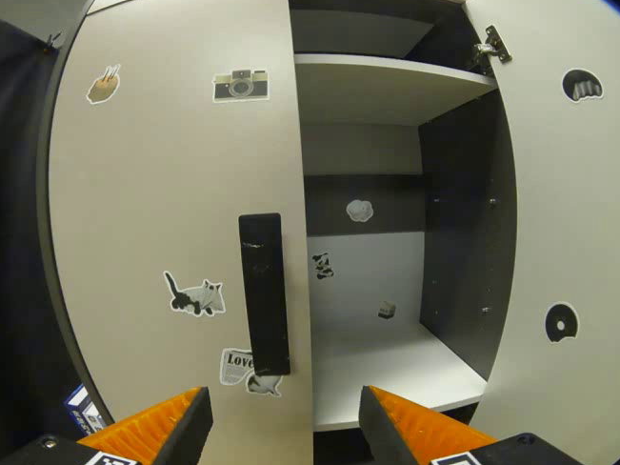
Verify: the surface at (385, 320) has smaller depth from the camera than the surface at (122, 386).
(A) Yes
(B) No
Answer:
B
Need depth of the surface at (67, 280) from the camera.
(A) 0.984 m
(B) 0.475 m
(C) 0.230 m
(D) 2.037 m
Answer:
C
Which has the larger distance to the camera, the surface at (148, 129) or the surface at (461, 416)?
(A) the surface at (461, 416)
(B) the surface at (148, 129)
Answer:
A
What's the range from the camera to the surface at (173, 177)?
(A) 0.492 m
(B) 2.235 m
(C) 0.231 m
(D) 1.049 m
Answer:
C
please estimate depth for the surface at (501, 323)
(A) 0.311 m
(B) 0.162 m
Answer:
A
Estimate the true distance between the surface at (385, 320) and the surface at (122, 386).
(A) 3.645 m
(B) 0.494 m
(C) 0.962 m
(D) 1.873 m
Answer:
B
